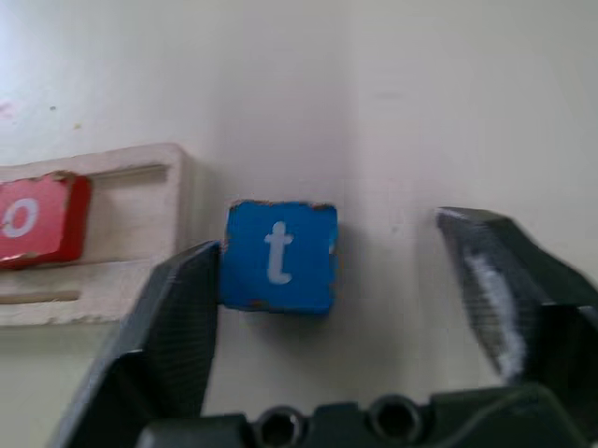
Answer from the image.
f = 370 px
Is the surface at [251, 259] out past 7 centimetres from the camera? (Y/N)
Y.
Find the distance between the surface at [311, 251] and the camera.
It's about 9.9 centimetres away.
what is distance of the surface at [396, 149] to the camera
Its depth is about 12.0 centimetres.
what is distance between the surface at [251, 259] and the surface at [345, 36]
Roughly 9.3 centimetres in a straight line.
